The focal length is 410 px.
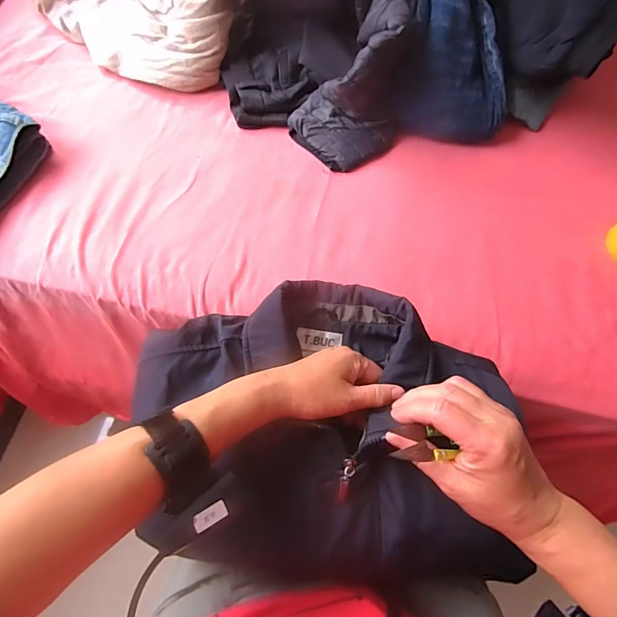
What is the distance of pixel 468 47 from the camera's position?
24.02 inches

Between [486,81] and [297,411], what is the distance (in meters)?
0.62

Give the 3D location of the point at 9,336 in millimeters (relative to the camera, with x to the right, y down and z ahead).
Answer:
(-477, 44, 661)

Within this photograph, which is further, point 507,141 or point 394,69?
point 507,141

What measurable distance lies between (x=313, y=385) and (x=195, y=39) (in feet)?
2.03

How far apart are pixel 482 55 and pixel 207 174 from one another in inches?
18.50

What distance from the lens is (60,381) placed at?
744 millimetres

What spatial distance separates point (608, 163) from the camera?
69.8 cm

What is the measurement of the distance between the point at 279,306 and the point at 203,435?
0.16 meters

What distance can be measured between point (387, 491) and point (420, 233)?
0.39m

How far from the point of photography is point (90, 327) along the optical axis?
2.084ft

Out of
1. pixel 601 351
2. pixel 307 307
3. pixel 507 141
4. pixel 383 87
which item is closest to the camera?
pixel 307 307

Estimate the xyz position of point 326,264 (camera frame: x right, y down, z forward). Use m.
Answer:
(0.026, -0.063, 0.580)

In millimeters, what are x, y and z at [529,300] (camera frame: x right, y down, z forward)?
(314, -12, 572)

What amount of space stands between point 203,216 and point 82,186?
0.650 ft

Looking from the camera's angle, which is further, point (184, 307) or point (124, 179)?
point (124, 179)

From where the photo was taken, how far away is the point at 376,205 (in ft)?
2.06

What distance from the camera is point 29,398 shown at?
79.0cm

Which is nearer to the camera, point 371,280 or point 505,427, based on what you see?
point 505,427

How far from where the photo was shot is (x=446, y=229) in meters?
0.61

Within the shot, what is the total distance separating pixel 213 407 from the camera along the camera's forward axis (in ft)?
1.01

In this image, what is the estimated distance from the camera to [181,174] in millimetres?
640

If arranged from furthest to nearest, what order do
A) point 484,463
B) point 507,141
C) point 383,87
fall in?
point 507,141 → point 383,87 → point 484,463
